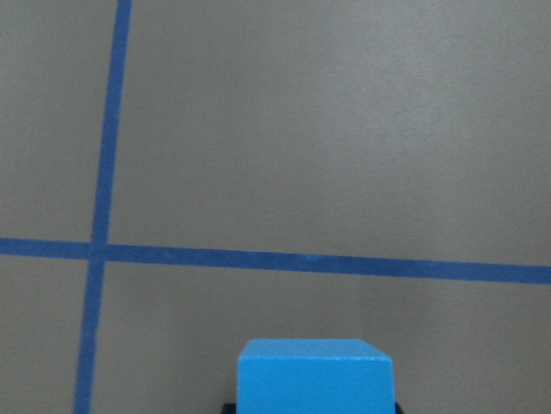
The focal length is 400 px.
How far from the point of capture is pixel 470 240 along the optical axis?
220 millimetres

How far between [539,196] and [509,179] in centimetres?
1.8

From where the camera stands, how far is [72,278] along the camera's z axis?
22.7 centimetres

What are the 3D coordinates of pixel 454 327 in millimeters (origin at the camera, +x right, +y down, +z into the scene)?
(96, 65, 212)

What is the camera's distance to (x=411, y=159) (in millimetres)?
229

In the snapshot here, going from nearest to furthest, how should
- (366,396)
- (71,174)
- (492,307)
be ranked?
(366,396), (492,307), (71,174)

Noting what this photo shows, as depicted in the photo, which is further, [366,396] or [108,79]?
[108,79]

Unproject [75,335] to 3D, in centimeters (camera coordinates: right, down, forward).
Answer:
(-11.2, 7.3, 22.1)

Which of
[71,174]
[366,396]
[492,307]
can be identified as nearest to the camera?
[366,396]

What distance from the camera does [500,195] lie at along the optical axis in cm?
22.3

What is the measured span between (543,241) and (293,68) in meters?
0.173

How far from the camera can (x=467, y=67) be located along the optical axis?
237 millimetres

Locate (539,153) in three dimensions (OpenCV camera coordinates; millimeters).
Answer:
(151, -30, 227)

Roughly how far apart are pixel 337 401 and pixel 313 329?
87mm

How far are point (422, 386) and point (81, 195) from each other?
219 millimetres

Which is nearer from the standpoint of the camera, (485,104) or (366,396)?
(366,396)

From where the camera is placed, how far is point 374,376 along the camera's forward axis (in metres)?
0.131

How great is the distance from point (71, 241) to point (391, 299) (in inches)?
7.25

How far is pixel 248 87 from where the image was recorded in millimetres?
242

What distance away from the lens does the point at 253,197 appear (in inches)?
9.04

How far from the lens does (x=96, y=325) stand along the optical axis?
8.71 inches

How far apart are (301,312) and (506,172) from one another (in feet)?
0.461
